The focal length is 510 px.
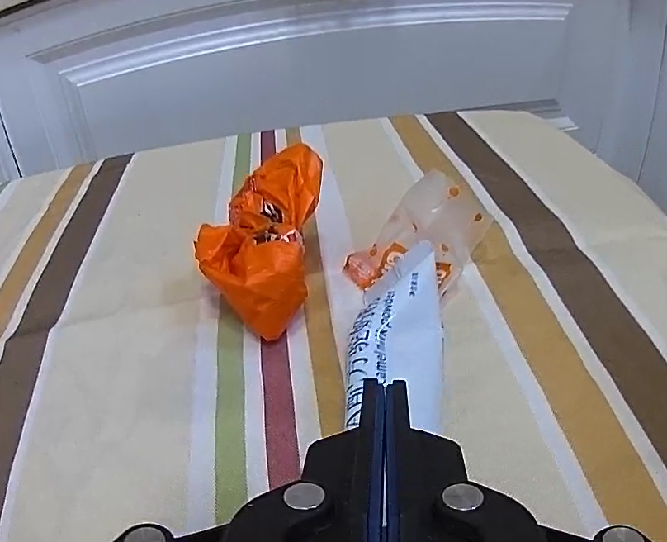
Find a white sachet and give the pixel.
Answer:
[398,329]

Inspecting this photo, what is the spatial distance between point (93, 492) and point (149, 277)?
0.132m

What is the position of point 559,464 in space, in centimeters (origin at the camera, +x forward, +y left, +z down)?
(15.8, -7.8, 6.9)

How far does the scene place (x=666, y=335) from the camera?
0.195 metres

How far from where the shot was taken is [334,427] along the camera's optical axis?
0.606 feet

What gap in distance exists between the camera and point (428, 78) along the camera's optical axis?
56.1cm

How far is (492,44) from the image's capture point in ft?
1.807

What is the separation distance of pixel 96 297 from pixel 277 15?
35.7 centimetres

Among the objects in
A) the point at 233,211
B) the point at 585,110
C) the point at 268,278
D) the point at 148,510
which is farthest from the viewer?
the point at 585,110

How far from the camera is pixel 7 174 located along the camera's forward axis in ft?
1.586

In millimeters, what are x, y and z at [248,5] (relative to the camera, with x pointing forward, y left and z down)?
(462, 92, -267)

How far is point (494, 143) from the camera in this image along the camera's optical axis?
0.368 m

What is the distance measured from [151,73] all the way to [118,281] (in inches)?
11.77

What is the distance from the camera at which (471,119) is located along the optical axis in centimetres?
40.7

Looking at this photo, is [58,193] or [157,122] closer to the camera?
[58,193]

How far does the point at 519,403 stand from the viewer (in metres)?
0.182

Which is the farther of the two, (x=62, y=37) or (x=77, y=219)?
(x=62, y=37)

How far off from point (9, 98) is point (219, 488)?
1.604ft
